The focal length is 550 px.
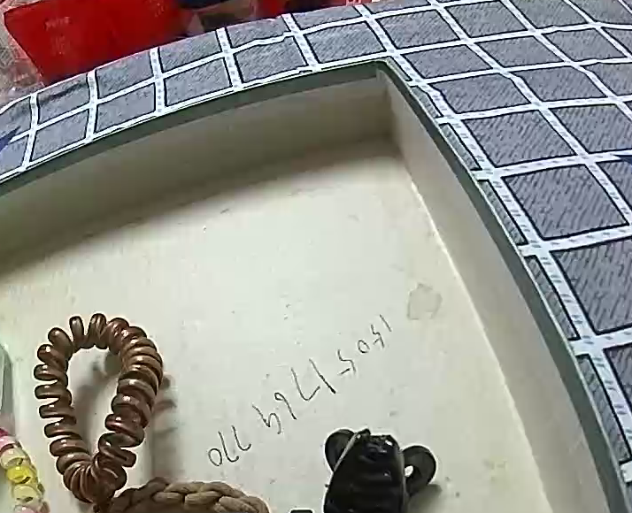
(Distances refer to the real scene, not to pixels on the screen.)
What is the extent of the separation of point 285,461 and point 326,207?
95 millimetres

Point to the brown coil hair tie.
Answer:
(101, 401)

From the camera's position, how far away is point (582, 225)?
6.97 inches

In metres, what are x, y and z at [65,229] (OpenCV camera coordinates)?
(-0.102, -0.015, 0.209)

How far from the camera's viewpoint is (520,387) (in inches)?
5.20

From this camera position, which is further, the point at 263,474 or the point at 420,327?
the point at 420,327

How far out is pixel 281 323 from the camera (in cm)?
16.4

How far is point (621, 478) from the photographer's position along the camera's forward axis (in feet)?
0.286

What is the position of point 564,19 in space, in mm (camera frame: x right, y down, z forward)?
(150, -154, 287)

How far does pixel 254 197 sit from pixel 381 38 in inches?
5.82

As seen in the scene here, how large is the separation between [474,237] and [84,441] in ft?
0.423

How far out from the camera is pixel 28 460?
13.8 cm

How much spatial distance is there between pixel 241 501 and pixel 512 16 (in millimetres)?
303

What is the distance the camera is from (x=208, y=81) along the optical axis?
11.56 inches

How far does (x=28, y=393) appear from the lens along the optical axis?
0.535 feet

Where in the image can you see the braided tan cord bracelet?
(172, 508)

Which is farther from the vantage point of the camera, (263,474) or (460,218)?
(460,218)

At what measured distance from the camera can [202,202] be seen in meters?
0.208

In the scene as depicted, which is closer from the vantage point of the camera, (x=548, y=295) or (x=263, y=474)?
(x=263, y=474)
